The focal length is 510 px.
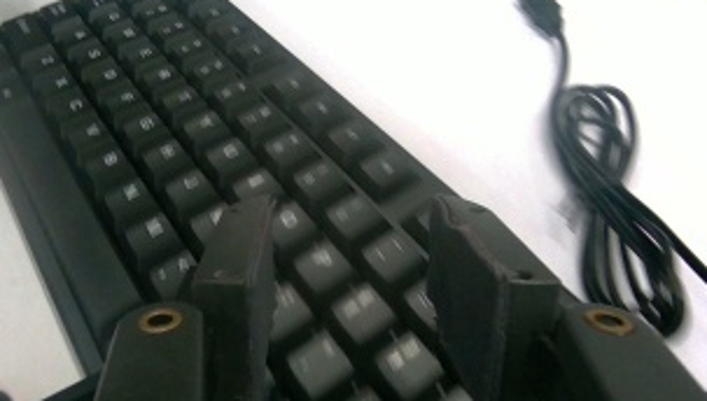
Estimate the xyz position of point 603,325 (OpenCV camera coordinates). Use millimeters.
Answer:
(34, 17, 72)

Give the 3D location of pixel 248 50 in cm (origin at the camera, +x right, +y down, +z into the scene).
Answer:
(-4.6, -6.5, 21.8)

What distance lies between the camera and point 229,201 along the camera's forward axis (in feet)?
0.56

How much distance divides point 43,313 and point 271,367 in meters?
0.09

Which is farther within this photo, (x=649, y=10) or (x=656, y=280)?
(x=649, y=10)

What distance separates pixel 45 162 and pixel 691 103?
0.913ft

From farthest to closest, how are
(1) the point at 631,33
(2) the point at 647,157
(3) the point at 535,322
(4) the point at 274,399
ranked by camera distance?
(1) the point at 631,33, (2) the point at 647,157, (4) the point at 274,399, (3) the point at 535,322

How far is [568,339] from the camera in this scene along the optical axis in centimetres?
7.1

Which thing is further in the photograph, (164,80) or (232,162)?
(164,80)

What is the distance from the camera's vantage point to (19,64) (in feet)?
0.70

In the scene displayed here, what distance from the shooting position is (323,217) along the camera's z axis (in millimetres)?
165

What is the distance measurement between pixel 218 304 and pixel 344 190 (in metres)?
0.10

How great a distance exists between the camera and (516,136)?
0.23m

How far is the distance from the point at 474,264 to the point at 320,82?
14.2 centimetres

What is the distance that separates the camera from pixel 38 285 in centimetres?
16.6

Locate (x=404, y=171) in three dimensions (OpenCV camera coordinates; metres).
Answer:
(0.017, -0.010, 0.178)

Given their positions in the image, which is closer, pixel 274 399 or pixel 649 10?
pixel 274 399

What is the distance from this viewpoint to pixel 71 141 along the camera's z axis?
0.18 metres

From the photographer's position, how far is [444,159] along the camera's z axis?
21.4cm

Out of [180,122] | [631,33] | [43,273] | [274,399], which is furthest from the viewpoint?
[631,33]

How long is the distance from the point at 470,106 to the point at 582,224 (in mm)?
72

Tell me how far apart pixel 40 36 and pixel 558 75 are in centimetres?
24.6

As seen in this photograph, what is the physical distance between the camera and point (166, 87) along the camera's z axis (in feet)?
0.67
